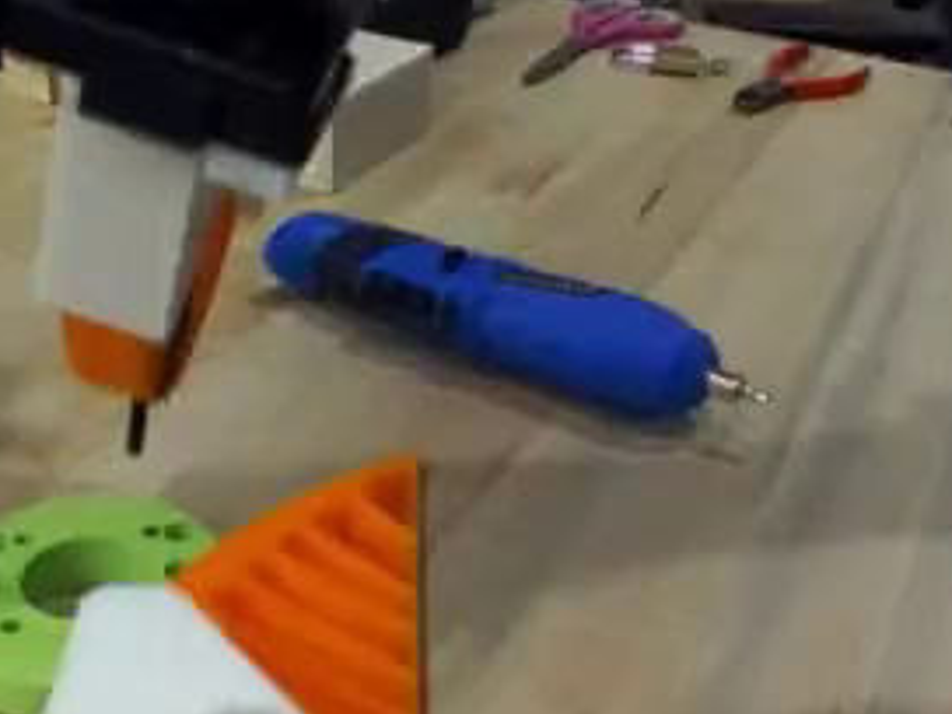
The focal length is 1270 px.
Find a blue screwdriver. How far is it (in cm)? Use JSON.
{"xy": [537, 327], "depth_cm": 50.6}
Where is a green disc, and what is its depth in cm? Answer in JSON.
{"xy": [78, 540], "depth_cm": 40.5}
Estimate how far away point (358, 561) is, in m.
0.167
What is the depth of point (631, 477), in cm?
48.1
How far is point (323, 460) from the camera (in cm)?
48.1
